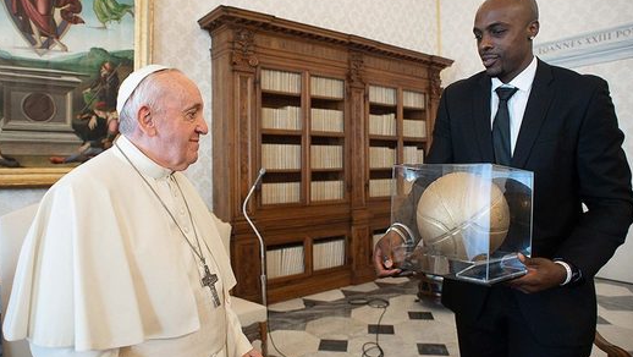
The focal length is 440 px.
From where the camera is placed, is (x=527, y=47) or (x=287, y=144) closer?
(x=527, y=47)

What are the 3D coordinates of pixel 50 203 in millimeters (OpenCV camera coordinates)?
(-772, 73, 1237)

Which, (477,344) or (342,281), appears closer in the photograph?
(477,344)

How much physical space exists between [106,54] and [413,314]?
365 centimetres

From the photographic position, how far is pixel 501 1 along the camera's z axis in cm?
125

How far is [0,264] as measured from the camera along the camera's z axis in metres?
1.66

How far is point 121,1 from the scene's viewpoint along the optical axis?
3769mm

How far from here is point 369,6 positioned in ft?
19.5

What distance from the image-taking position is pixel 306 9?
207 inches

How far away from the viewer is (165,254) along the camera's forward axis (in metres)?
1.28

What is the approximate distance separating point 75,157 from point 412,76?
13.5 feet

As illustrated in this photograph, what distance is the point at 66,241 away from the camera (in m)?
1.15

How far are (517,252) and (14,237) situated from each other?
181 cm

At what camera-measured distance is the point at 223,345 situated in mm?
1432

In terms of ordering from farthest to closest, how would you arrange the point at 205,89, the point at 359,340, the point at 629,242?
1. the point at 629,242
2. the point at 205,89
3. the point at 359,340

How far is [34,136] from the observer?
3.35 m

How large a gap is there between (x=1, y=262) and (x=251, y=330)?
5.43ft

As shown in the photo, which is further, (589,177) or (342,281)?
(342,281)

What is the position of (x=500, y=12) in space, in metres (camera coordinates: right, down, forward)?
(0.51, -0.46, 1.24)

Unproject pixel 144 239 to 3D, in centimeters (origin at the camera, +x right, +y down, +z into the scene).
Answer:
(-51, 18, 127)

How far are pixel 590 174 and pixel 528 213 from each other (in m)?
0.29

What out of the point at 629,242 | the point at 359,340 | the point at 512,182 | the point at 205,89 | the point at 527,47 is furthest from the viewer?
the point at 629,242

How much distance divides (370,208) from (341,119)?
1.15 meters
